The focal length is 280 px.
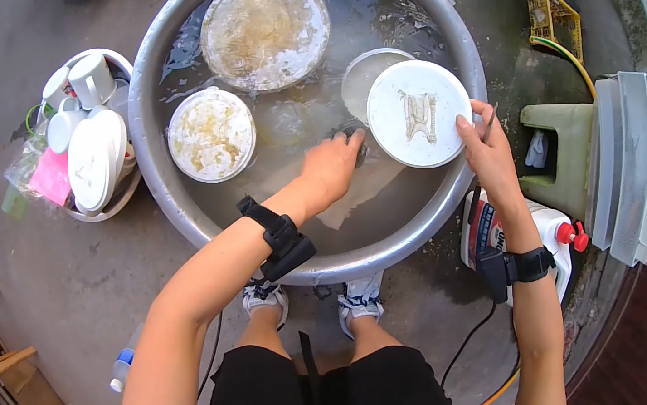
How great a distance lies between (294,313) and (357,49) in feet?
1.863

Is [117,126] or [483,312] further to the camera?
[483,312]

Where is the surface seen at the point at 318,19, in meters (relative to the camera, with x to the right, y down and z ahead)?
(-0.006, -0.278, 0.359)

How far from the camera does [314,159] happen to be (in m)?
0.368

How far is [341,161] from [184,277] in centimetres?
24.3

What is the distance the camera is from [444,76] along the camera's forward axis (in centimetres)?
29.9

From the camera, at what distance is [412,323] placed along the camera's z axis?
2.143ft

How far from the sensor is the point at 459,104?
0.303 meters

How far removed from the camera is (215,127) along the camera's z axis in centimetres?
39.2

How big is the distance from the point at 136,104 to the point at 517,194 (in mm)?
522

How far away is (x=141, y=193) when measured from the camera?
504 millimetres

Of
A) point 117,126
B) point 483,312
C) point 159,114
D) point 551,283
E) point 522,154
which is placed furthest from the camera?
point 483,312

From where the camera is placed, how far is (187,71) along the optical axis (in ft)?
1.170

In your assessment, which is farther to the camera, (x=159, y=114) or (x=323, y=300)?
(x=323, y=300)

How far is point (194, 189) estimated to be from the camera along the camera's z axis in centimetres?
42.1

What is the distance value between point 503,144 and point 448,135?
0.077m

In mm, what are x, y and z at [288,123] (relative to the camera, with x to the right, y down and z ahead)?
(-51, -118, 402)

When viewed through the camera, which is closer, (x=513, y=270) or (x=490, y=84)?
(x=513, y=270)

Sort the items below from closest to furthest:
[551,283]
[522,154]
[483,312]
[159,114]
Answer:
[551,283]
[159,114]
[522,154]
[483,312]

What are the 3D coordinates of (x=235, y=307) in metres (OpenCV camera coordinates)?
(-0.211, 0.251, 0.614)

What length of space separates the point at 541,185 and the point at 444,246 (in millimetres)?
275

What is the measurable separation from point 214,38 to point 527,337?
0.600m

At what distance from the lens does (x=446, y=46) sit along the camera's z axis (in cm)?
37.2
